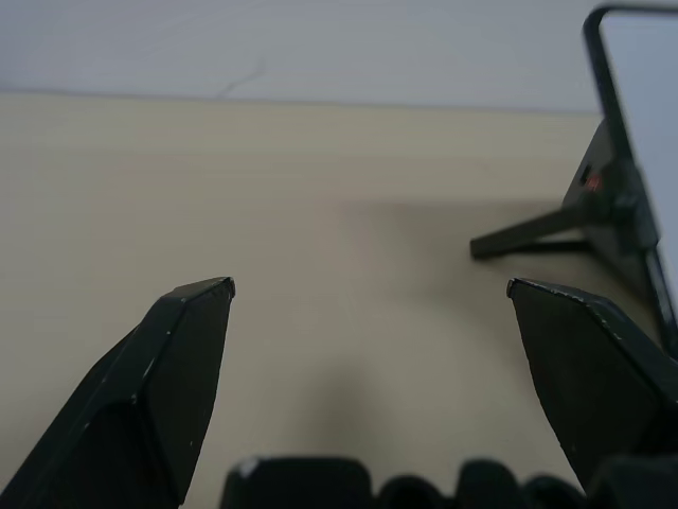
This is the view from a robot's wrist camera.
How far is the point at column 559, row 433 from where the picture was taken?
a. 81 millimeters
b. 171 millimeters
a
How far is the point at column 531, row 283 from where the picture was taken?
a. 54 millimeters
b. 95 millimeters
b
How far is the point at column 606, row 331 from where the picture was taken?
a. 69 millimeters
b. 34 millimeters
a
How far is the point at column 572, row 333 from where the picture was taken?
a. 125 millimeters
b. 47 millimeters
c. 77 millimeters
c
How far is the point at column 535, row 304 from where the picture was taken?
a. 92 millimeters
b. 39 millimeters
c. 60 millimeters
a
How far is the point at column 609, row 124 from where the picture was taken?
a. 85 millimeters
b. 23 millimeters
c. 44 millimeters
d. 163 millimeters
d
